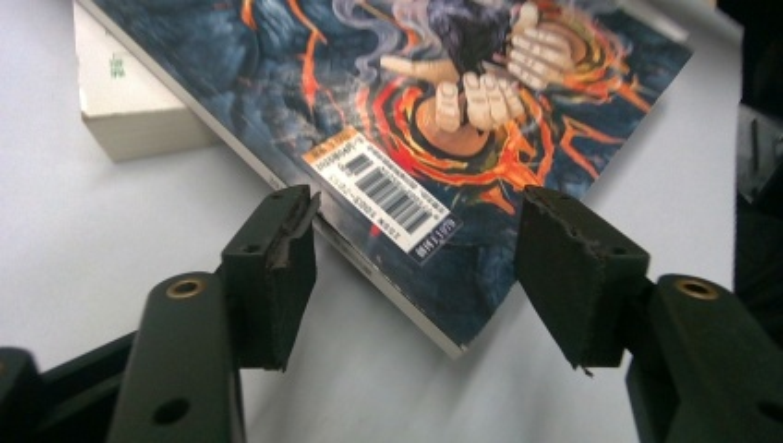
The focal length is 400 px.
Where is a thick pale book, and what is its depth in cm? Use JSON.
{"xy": [130, 111], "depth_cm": 11.5}
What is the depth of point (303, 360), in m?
0.105
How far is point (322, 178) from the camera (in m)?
0.103
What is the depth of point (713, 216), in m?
0.166
